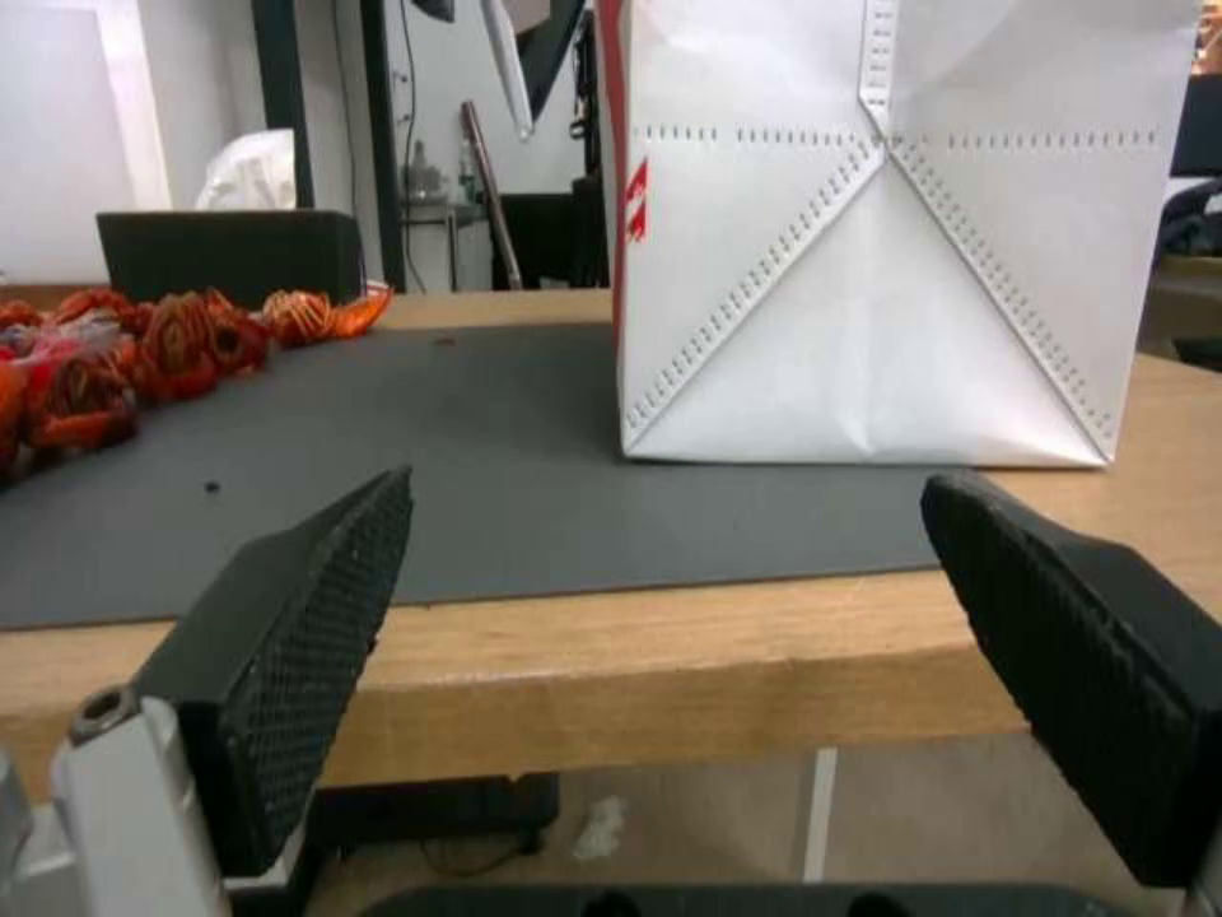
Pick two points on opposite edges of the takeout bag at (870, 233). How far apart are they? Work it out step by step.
Real span ≈ 19.2 cm
Opposite edges: (618, 233), (1155, 233)
Span in the image = 1155 − 618 = 537 px
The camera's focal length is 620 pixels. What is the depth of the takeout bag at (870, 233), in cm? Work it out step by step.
Depth = focal length × real span / span in the image = 620 × 19.2 / 537 = 22.2 cm
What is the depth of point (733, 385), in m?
0.245
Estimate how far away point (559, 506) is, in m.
0.224
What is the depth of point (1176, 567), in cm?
18.2
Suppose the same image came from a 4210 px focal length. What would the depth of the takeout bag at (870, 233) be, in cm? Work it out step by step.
Depth = focal length × real span / span in the image = 4210 × 19.2 / 537 = 150.5 cm
